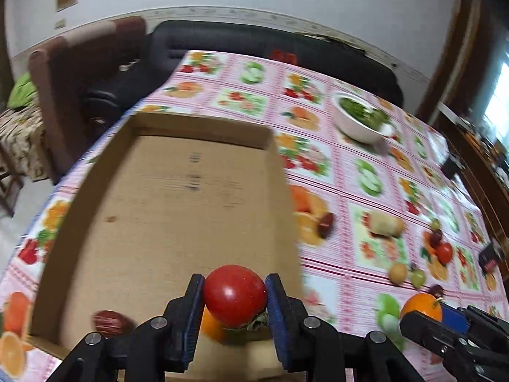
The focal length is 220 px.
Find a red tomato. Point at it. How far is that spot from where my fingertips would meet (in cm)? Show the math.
Where the fingertips would meet: pixel (234, 280), depth ≈ 13.1 cm
Red tomato: pixel (234, 293), depth ≈ 10.2 cm
Ahead = object depth - fingertip depth = 10.2 - 13.1 = -2.9 cm
Right of the fingertips ≈ 0.0 cm
Down from the fingertips ≈ -0.1 cm
Straight-line distance = sqrt(ahead^2 + right^2 + down^2) = sqrt((-2.9)^2 + 0.0^2 + (-0.1)^2) = 2.9 cm
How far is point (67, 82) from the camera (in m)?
0.766
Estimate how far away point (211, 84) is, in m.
0.419
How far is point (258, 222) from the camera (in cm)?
23.3
